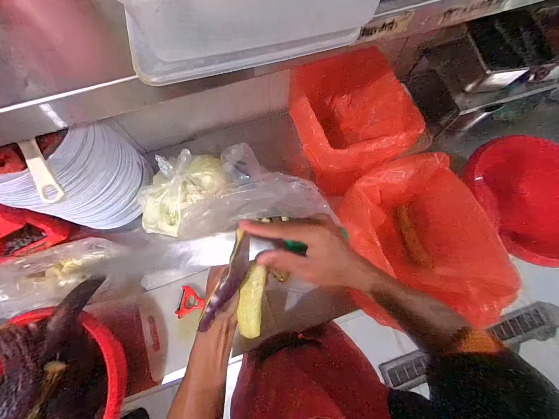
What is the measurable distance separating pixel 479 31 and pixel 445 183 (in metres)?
0.375

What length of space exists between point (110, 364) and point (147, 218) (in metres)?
0.298

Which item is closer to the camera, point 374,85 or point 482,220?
point 482,220

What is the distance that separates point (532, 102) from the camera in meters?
0.835

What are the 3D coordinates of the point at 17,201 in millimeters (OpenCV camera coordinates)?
(-488, -15, 457)

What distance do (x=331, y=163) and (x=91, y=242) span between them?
58.5 centimetres

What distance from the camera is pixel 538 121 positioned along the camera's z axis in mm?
828

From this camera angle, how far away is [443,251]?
0.562m

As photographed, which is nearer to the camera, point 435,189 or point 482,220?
point 482,220

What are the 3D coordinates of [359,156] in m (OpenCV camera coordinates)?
(0.171, -0.114, 0.525)

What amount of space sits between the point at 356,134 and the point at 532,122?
27.63 inches

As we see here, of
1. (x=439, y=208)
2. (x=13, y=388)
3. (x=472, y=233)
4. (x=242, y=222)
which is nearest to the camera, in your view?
(x=242, y=222)

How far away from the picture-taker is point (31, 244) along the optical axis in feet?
2.012

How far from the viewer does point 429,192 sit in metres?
0.554

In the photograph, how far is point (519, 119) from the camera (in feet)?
2.964

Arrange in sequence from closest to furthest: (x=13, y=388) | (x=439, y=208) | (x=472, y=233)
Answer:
(x=13, y=388), (x=472, y=233), (x=439, y=208)

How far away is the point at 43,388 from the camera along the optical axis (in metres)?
0.411

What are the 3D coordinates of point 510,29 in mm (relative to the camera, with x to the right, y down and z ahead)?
(512, -399, 545)

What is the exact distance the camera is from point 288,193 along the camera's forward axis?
489 millimetres

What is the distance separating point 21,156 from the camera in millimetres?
384

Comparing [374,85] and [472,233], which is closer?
[472,233]

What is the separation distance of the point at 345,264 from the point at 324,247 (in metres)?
0.041

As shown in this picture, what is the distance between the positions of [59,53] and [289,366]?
650 mm
